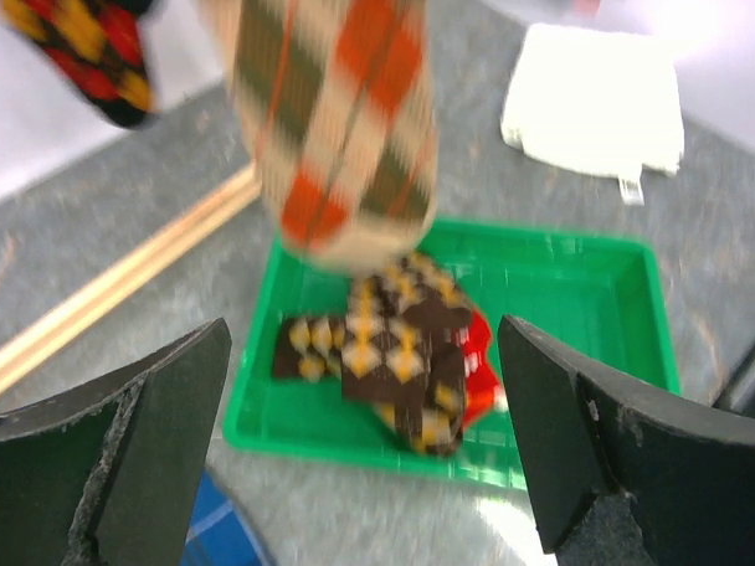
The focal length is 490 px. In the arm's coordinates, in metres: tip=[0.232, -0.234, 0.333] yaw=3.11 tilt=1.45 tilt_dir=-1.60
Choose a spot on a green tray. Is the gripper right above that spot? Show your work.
Green tray: at (589, 289)
Going straight down, the gripper lands at: (370, 492)
Offset right in the picture ~ 0.235 m
Offset up in the picture ~ 0.198 m
Picture right, in the arm's axes = (cos(yaw), sin(yaw)) = (cos(3.11), sin(3.11)) = (-1.000, 0.032)
Picture up, in the arm's axes = (-sin(yaw), cos(yaw)) = (-0.032, -1.000)
Move = offset right * picture right + offset up * picture up = 0.235 * (-1.000, 0.032) + 0.198 * (-0.032, -1.000) = (-0.241, -0.190) m
Target = tip + move = (0.232, -0.234) + (-0.241, -0.190) = (-0.009, -0.424) m
Length of the move = sqrt((-0.241)**2 + (-0.190)**2) = 0.307 m
Lined up (within 0.02 m)? 0.307 >= 0.02, so no
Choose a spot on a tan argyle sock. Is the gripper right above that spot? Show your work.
Tan argyle sock: at (327, 45)
Going straight down, the gripper lands at: (370, 492)
Offset right in the picture ~ -0.012 m
Offset up in the picture ~ 0.089 m
Picture right, in the arm's axes = (cos(yaw), sin(yaw)) = (cos(3.11), sin(3.11)) = (-1.000, 0.032)
Picture up, in the arm's axes = (-sin(yaw), cos(yaw)) = (-0.032, -1.000)
Move = offset right * picture right + offset up * picture up = -0.012 * (-1.000, 0.032) + 0.089 * (-0.032, -1.000) = (0.009, -0.089) m
Target = tip + move = (0.232, -0.234) + (0.009, -0.089) = (0.241, -0.323) m
Length of the move = sqrt(0.009**2 + (-0.089)**2) = 0.089 m
Lined up (within 0.02 m)? 0.089 >= 0.02, so no
